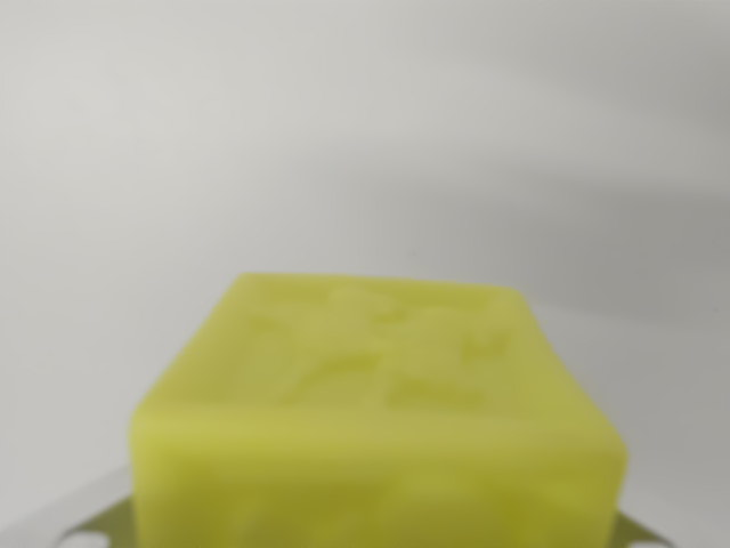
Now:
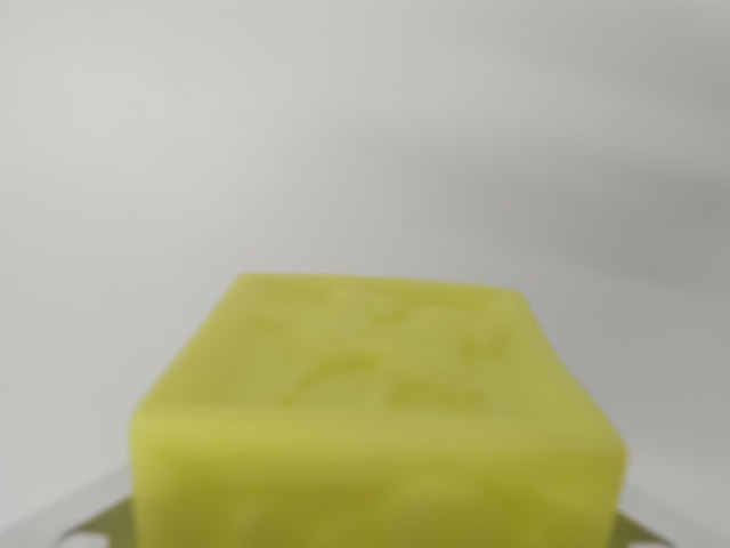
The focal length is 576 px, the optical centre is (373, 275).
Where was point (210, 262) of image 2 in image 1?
[169, 298]
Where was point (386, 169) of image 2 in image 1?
[387, 184]
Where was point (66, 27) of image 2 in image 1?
out of view
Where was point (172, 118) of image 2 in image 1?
[117, 120]
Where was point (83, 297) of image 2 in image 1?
[14, 341]
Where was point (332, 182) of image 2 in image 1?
[320, 200]
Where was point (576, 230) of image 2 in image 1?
[625, 259]
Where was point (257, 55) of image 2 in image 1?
[223, 40]
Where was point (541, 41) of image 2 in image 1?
[585, 22]
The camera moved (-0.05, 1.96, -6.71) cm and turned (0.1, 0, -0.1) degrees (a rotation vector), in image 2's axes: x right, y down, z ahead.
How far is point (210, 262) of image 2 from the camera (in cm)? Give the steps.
Same point in image 1: (169, 298)
Lens distortion: small
With the camera's turn undone = (169, 298) rotated by (-0.1, 0, 0.1) degrees = (169, 299)
Shift in x = 169 − 210 = -41 px
Pixels from centre = 169 − 373 = -204 px
Depth = (focal length × move right − pixels from centre × move ahead) / shift = (576 × (-0.05) − (-204) × (-6.71)) / (-41) = (-28.8 − 1368.84) / (-41) = -1397.64 / (-41) = 34.1 cm
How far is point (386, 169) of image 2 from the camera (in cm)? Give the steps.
Same point in image 1: (387, 184)
Lens distortion: small
With the camera's turn undone = (387, 184) rotated by (-0.1, 0, 0.1) degrees = (387, 185)
Shift in y = 185 − 169 = 16 px
Pixels from centre = 185 − 275 = -90 px
Depth = (focal length × move down − pixels from centre × move ahead) / shift = (576 × 1.96 − (-90) × (-6.71)) / 16 = (1128.96 − 603.9) / 16 = 525.06 / 16 = 32.8 cm
